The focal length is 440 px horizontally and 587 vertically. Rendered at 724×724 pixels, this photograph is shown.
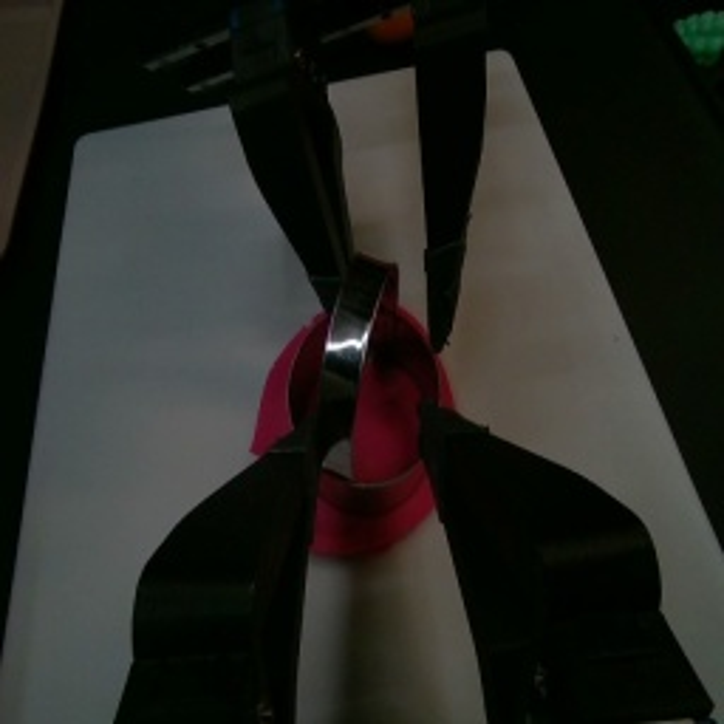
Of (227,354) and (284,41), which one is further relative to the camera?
(227,354)

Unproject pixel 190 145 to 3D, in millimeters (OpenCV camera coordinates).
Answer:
(-102, -97, 261)

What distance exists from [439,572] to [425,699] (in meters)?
0.034

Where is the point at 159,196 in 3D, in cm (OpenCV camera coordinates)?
(-11.4, -7.0, 24.8)

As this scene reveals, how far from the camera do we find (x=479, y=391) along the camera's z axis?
0.201 metres

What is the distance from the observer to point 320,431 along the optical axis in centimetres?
13.5

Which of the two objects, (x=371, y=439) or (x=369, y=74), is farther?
(x=369, y=74)

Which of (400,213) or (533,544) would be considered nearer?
(533,544)

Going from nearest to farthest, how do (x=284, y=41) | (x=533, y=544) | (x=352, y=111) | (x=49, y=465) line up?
(x=533, y=544)
(x=284, y=41)
(x=49, y=465)
(x=352, y=111)

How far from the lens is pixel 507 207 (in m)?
0.238

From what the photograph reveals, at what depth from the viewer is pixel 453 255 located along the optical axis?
0.149 metres

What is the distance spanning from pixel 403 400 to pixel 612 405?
9.7cm

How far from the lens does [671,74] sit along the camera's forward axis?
270mm

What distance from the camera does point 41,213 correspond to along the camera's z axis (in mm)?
246

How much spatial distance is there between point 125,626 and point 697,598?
8.61 inches

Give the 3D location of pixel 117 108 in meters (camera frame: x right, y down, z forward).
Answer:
(-0.155, -0.121, 0.276)

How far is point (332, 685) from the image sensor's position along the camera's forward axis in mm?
159

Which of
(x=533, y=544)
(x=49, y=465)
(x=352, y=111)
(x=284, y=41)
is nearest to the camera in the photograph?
(x=533, y=544)

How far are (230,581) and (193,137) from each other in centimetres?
24.4

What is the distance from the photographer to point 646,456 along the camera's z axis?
188mm

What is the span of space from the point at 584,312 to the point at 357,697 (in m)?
0.165

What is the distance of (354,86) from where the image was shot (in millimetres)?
272

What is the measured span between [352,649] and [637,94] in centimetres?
28.4
